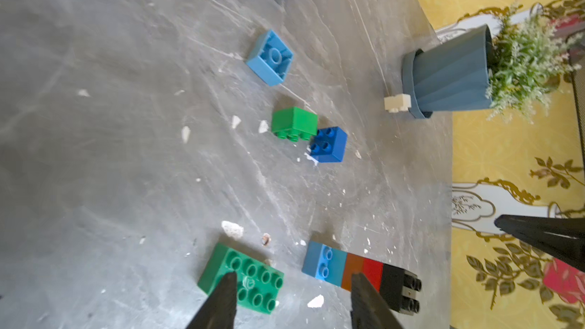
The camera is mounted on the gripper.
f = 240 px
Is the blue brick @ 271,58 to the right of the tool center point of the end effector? no
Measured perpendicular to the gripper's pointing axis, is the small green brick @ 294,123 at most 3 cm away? yes
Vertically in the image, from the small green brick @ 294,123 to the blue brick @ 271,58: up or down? up
